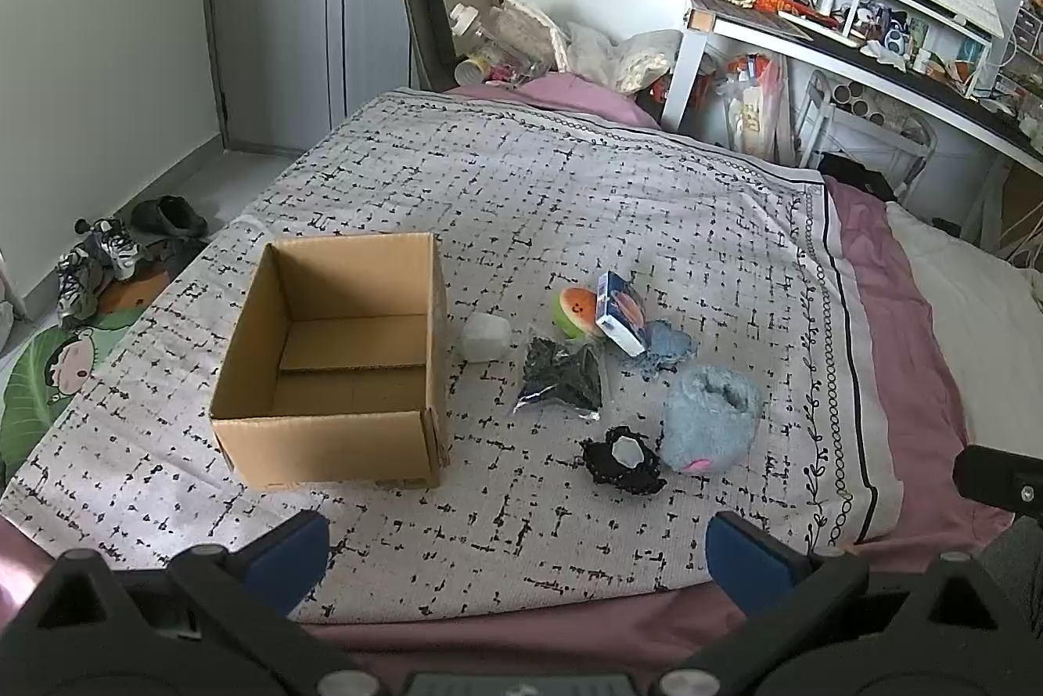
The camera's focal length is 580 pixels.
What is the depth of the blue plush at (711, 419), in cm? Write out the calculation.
Physical size ≈ 8.2 cm
Endpoints: (705, 473), (717, 367)
Apparent size = sqrt((717 - 705)^2 + (473 - 367)^2) = 107 px
Depth = focal length * physical size / apparent size = 580 * 8.2 / 107 = 44.4 cm
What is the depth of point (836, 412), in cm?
51.2
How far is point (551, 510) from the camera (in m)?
0.41
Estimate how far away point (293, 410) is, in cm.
46.5
